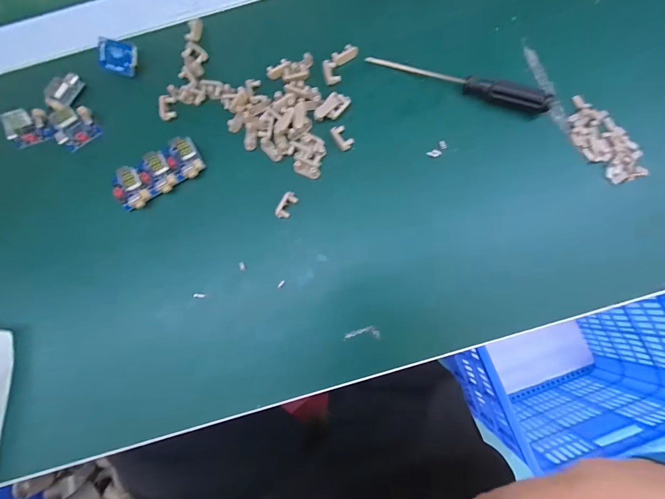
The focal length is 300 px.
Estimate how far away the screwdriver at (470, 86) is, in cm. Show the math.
Opposite edges: (365, 58), (550, 105)
Physical size parallel to the image plane: about 14.0 cm
Apparent size = sqrt((550 - 365)^2 + (105 - 58)^2) = 191 px
Distance from the camera = focal length * physical size / apparent size = 300 * 14.0 / 191 = 22.0 cm
